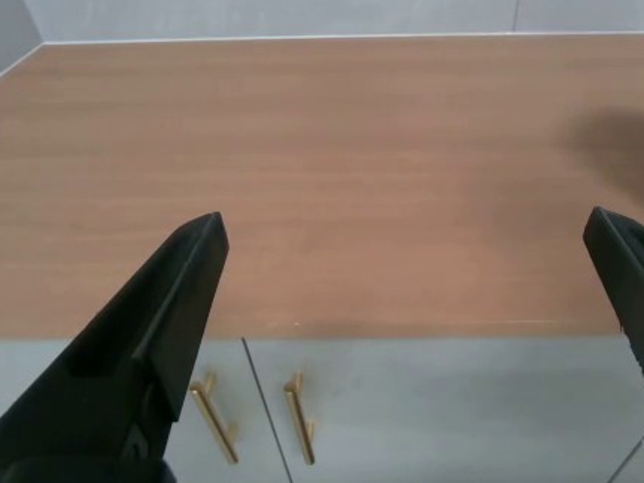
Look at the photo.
Query: Depth check: is the spot at (316, 283) in front of the spot at (215, 185) from the camera's point of view? Reply YES or NO.
Result: YES
Query: Say how much deeper the spot at (291, 444) sits than the spot at (397, 281). [mm] Leave out the unit.
Result: 136
Query: What's the z-distance of the spot at (8, 291) from the camera, in mm? Leave out the unit.
Result: 429
Query: closest to cam between the spot at (301, 294) and the spot at (516, 84)?
Result: spot at (301, 294)
Query: Distance from the spot at (316, 283) to the spot at (516, 84), in mm? Leave out the unit.
Result: 445
